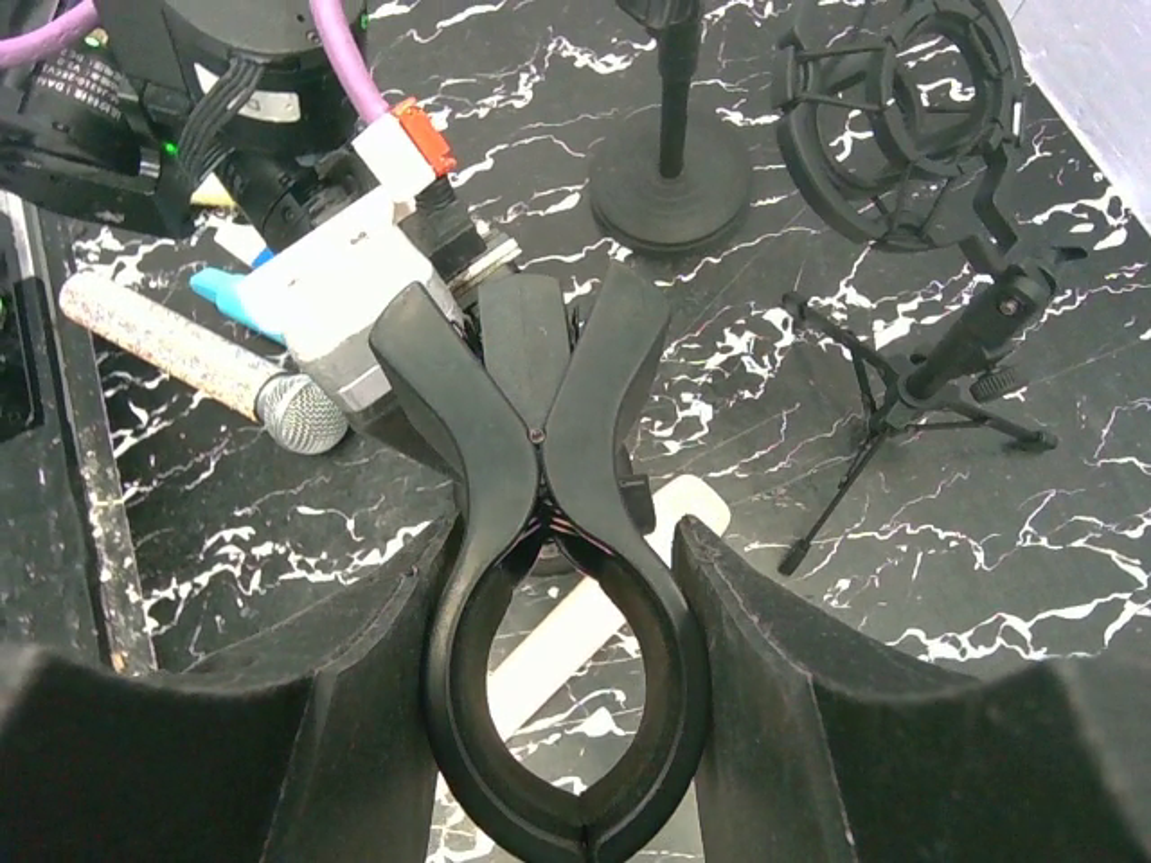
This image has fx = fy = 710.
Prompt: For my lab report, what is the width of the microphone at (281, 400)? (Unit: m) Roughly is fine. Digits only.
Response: 0.04

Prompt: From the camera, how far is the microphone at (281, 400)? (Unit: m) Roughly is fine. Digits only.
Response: 0.43

